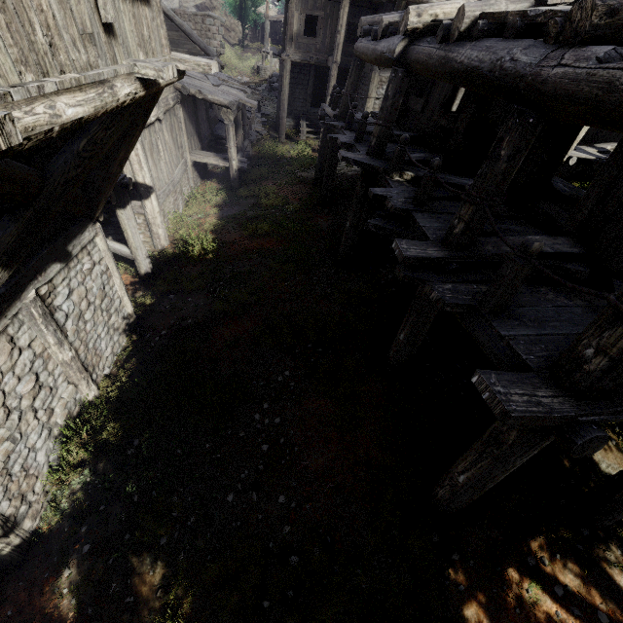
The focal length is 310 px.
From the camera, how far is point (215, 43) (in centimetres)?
2522

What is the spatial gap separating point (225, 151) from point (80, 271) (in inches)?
649

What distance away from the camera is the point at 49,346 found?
5.30 meters

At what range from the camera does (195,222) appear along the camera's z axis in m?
12.9

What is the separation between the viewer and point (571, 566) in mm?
4414

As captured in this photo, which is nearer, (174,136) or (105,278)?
(105,278)

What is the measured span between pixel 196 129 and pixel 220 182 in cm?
261

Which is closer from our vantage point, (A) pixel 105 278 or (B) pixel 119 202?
(A) pixel 105 278

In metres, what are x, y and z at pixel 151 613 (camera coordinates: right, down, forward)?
(-2.13, 4.01, 4.14)

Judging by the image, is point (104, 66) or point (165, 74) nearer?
point (104, 66)

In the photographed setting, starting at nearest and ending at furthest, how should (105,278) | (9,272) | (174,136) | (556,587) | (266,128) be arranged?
(9,272) < (556,587) < (105,278) < (174,136) < (266,128)

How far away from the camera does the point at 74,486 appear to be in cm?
546

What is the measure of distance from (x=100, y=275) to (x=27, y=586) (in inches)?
210

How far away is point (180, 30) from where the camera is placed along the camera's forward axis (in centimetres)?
1820

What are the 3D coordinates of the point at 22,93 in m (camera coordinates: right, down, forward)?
(-1.88, -1.42, 2.03)

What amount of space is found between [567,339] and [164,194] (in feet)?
42.6

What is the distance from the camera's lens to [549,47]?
11.0 feet

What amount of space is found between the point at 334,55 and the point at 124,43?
55.9ft

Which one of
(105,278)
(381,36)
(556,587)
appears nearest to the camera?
(556,587)

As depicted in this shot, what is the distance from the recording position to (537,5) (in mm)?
4566

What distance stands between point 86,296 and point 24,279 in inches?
63.4

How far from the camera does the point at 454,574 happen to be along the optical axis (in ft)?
13.2

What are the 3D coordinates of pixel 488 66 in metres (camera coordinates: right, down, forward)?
(2.28, -3.16, 4.02)
